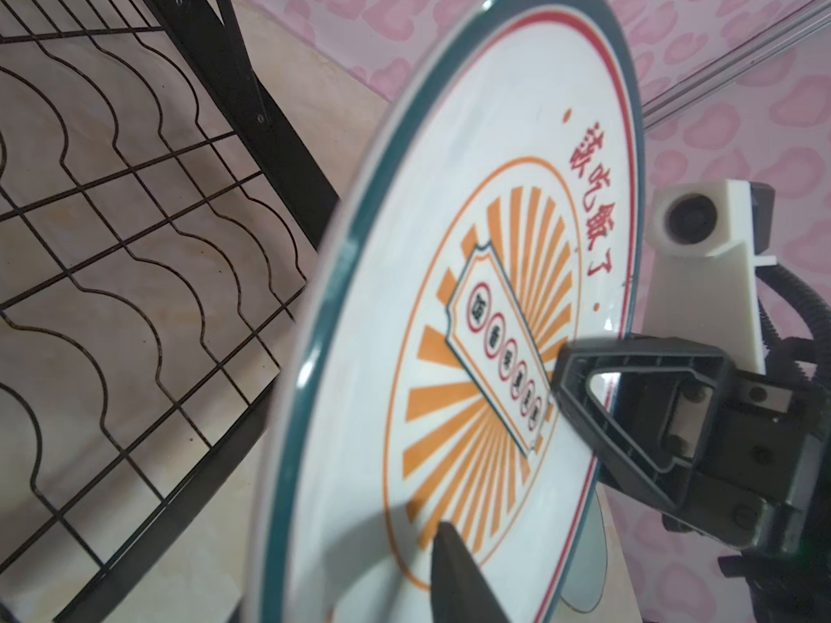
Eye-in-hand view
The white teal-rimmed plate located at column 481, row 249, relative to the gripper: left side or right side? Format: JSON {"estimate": "right"}
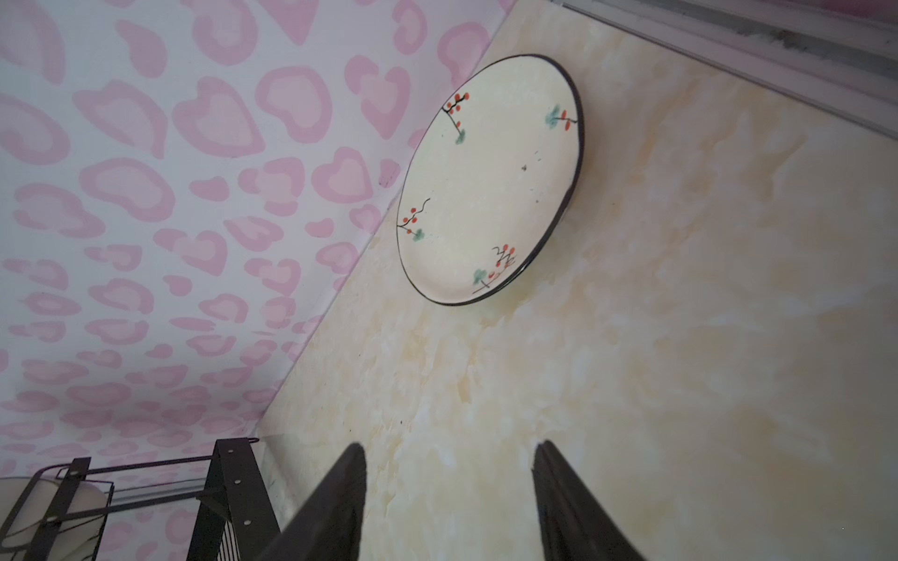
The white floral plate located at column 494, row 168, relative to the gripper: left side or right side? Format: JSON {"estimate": "right"}
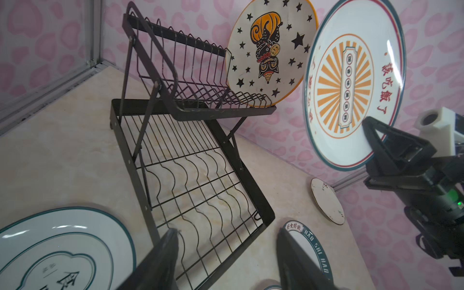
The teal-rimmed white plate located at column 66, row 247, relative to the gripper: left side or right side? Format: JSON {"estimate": "left"}
